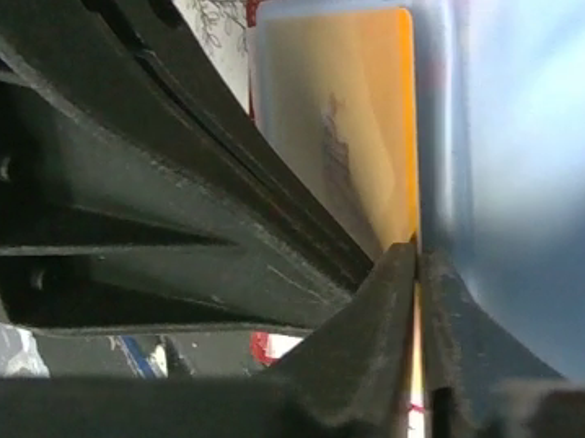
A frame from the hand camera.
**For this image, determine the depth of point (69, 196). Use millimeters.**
154 mm

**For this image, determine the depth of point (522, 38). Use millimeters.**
128 mm

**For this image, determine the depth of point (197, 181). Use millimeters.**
137 mm

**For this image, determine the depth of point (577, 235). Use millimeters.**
125 mm

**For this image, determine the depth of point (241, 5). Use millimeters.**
207 mm

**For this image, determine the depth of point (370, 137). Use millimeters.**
156 mm

